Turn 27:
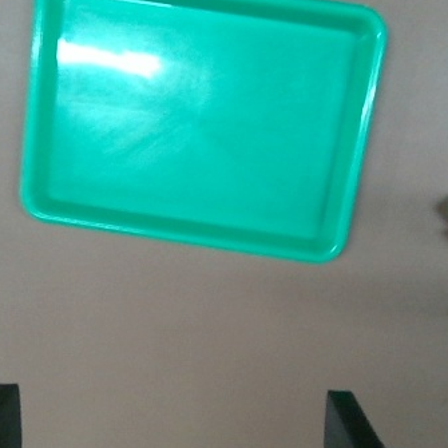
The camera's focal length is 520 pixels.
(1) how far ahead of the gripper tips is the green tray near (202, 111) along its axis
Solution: Around 37.8 centimeters forward.
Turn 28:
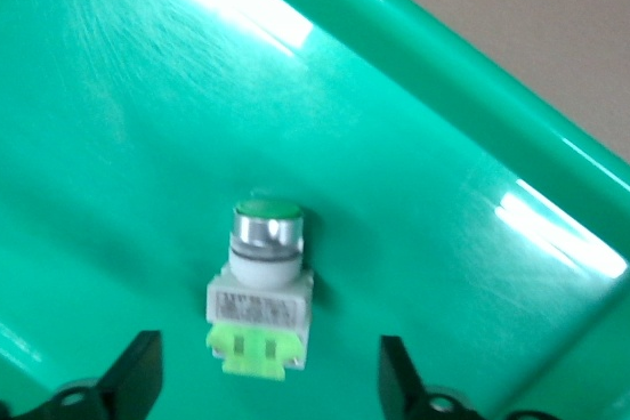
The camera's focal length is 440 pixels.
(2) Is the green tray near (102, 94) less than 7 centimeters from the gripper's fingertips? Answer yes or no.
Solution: No
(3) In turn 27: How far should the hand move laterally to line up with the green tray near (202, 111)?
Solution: 0.6 centimeters right to line up with the green tray near (202, 111).
